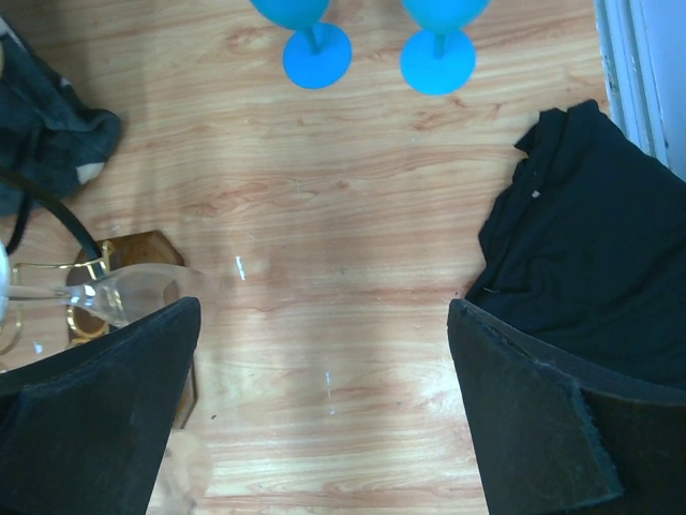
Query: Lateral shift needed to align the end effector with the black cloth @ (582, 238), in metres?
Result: Right 0.21 metres
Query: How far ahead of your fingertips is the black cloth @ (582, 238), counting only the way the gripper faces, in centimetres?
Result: 15 centimetres
